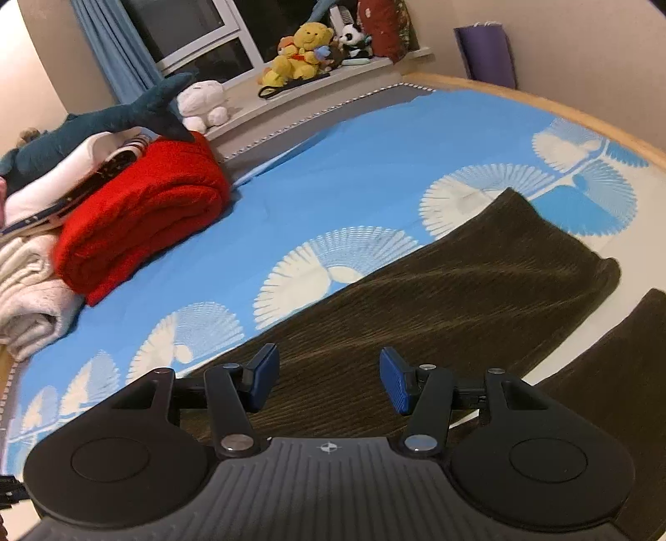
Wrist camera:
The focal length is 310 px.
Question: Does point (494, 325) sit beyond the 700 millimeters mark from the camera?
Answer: no

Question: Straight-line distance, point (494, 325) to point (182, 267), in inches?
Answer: 26.3 inches

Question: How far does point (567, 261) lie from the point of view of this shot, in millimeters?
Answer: 317 millimeters

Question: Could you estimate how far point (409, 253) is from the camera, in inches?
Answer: 17.7 inches

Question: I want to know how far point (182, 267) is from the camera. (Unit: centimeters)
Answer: 69.6 centimeters

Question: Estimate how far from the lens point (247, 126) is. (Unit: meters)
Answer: 1.120 meters

